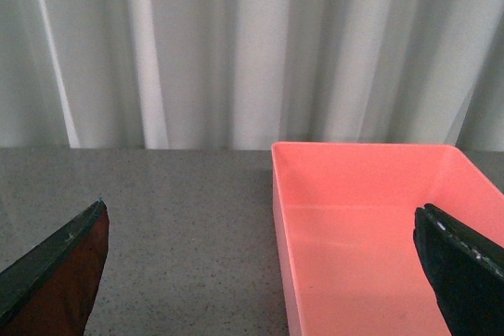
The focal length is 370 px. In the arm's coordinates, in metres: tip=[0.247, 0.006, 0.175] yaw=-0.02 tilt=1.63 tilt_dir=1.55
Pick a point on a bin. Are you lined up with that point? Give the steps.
Bin: pixel (364, 248)
Where the gripper would land, going straight down: below the picture
Error right in the picture ≈ 0.165 m
Error up in the picture ≈ 0.271 m
Picture right, in the arm's axes = (cos(yaw), sin(yaw)) = (cos(-0.02), sin(-0.02)) = (1.000, -0.020)
Picture up, in the arm's axes = (-sin(yaw), cos(yaw)) = (0.020, 1.000)
Move = error right × picture right + error up × picture up = 0.165 × (1.000, -0.020) + 0.271 × (0.020, 1.000) = (0.170, 0.268) m
New position = tip + move = (0.247, 0.006) + (0.170, 0.268) = (0.417, 0.274) m
Distance to move = √(0.170² + 0.268²) = 0.317 m
Lined up (within 0.02 m)? 0.317 ≥ 0.02, so no
